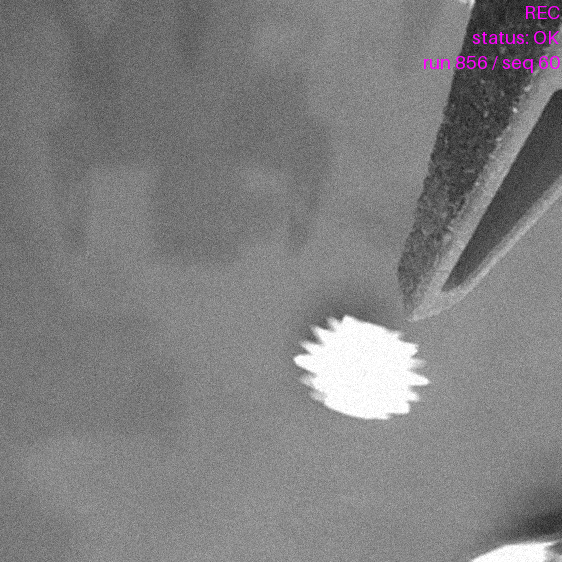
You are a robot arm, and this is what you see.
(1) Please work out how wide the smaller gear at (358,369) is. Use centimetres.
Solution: Roughly 5.5 cm
